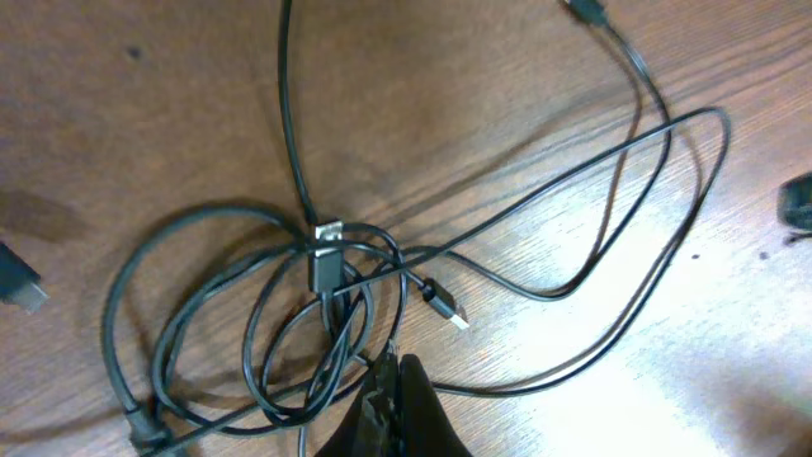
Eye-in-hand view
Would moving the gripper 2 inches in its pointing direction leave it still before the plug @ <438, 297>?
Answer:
Yes.
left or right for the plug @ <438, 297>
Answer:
right
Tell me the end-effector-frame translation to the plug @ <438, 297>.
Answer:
Right: 0.6 inches, then down: 1.7 inches, then forward: 3.6 inches.
